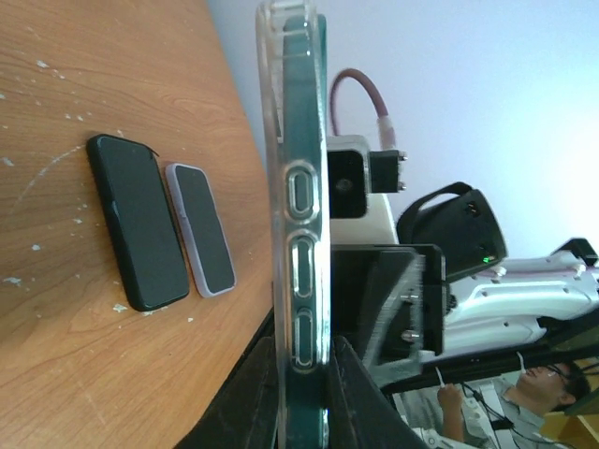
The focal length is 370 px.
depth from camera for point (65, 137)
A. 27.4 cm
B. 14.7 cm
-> A.
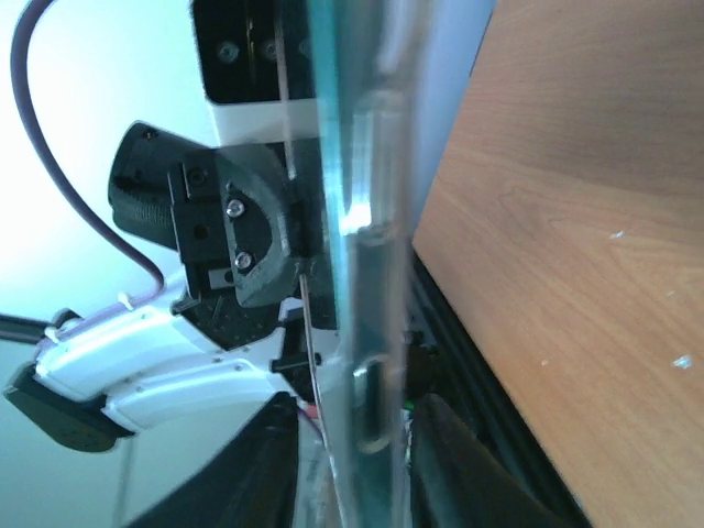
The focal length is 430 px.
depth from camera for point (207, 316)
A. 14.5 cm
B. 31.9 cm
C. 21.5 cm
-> B.
